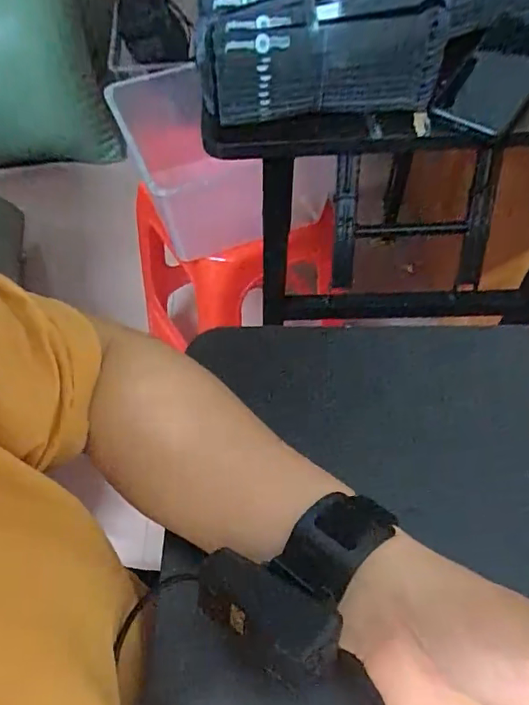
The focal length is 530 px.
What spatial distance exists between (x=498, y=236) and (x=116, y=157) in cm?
123.8

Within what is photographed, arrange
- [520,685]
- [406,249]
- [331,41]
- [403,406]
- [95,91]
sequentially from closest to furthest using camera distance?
[520,685]
[403,406]
[331,41]
[406,249]
[95,91]

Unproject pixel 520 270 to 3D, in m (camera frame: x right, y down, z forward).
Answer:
(0.326, -0.091, 0.751)

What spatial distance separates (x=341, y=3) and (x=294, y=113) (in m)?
0.086

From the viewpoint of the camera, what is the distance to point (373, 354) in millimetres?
424

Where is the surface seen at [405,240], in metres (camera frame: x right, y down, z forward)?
(0.174, -0.128, 0.737)

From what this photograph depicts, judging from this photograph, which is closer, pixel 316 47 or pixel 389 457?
pixel 389 457

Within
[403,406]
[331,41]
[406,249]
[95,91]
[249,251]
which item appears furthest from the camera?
[95,91]

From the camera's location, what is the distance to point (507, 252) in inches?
29.05

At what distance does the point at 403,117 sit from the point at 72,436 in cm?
46.2

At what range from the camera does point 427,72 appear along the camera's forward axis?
55.5 cm

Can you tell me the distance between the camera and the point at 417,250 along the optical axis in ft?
2.455

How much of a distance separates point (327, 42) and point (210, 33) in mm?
102

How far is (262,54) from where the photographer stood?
1.739 ft

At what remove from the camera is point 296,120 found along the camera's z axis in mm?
577

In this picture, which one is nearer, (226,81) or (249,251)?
(226,81)

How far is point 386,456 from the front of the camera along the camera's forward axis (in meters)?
0.429

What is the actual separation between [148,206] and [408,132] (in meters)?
0.560

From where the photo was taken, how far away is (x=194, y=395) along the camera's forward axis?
300mm

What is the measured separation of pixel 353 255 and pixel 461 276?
0.482 ft

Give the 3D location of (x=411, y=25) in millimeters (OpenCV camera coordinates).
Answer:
(121, -265, 535)

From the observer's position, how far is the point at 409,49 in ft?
1.777

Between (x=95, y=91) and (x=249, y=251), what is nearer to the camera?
(x=249, y=251)
